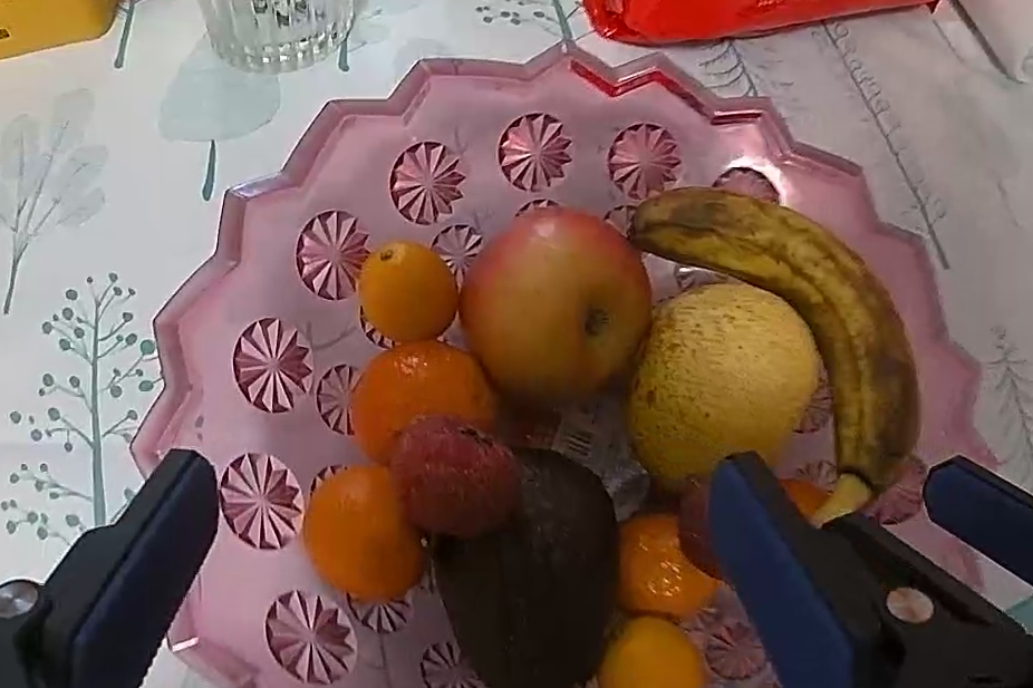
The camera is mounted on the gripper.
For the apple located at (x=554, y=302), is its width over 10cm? no
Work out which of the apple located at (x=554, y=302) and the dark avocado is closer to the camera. the dark avocado
